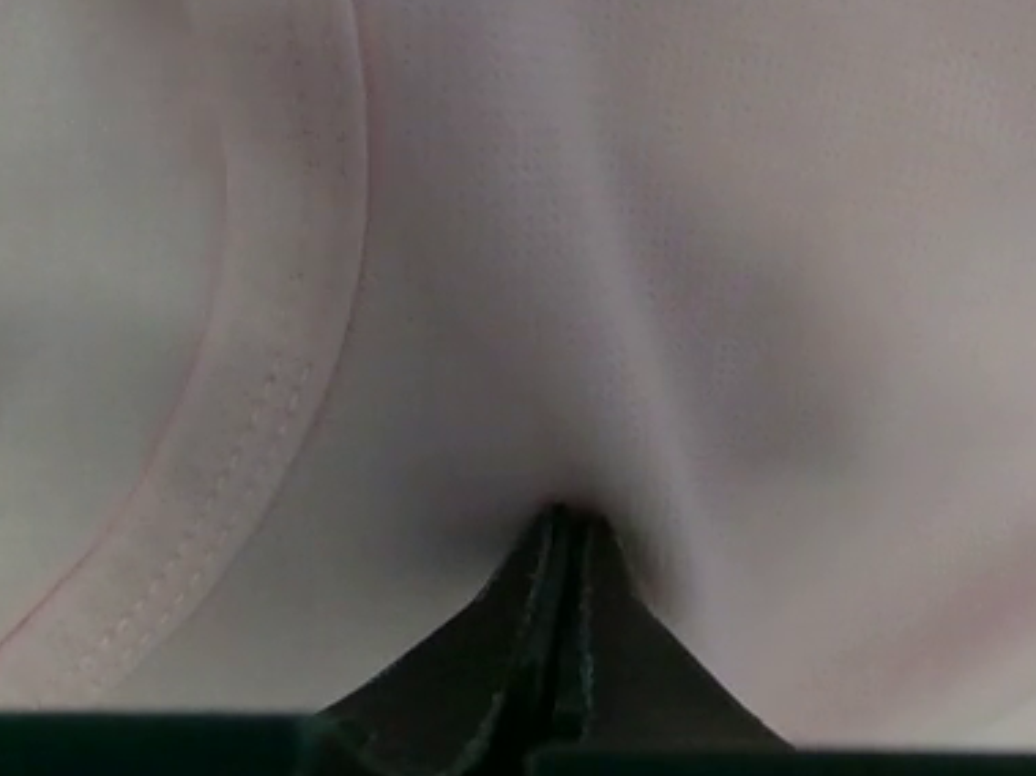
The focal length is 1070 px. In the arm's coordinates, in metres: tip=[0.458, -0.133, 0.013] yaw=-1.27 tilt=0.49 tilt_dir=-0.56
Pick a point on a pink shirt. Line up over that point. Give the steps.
Pink shirt: at (895, 162)
Going straight down, the gripper lands at: (574, 538)
Error right in the picture: about 0.042 m
Error up in the picture: about 0.050 m
Picture right, in the arm's axes = (cos(yaw), sin(yaw)) = (cos(-1.27), sin(-1.27)) = (0.296, -0.955)
Picture up, in the arm's axes = (-sin(yaw), cos(yaw)) = (0.955, 0.296)
Move = error right * picture right + error up * picture up = 0.042 * (0.296, -0.955) + 0.050 * (0.955, 0.296) = (0.060, -0.025) m
Target = tip + move = (0.458, -0.133) + (0.060, -0.025) = (0.518, -0.158) m
Distance to move = sqrt(0.060^2 + (-0.025)^2) = 0.065 m
Lined up already (within 0.02 m)? 0.065 >= 0.02, so no
